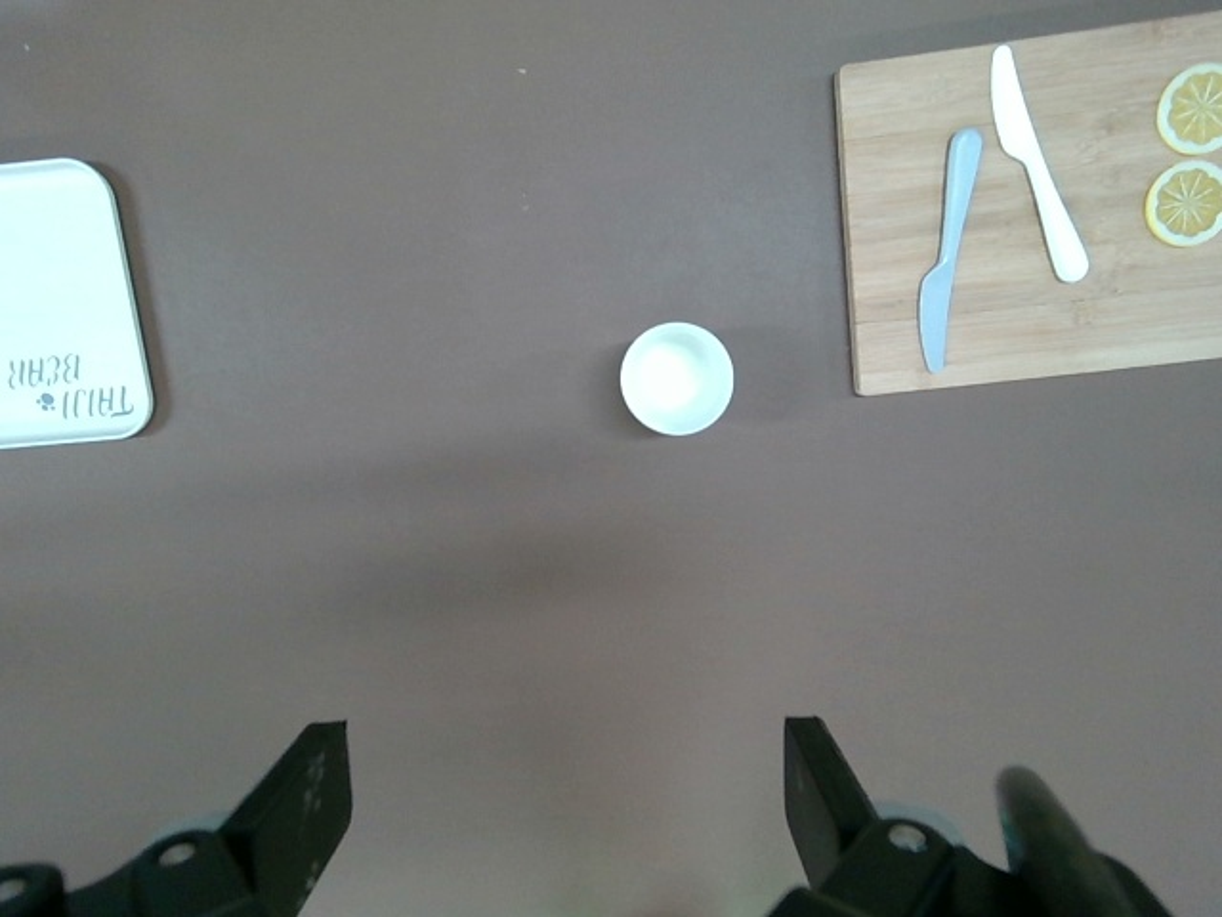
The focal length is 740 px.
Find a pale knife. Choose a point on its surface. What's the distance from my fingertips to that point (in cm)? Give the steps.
Where the fingertips would meet: pixel (566, 730), depth ≈ 16.4 cm
Pale knife: pixel (1016, 132), depth ≈ 53.1 cm
Forward = object depth - fingertip depth = 53.1 - 16.4 = 36.7 cm
Right of the fingertips ≈ 30.2 cm
Down from the fingertips ≈ -29.8 cm
Straight-line distance = √(forward² + right² + down²) = √(36.7² + 30.2² + (-29.8)²) = 56.1 cm
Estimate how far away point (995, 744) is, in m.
0.62
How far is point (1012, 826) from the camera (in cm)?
13.1
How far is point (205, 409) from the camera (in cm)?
60.4
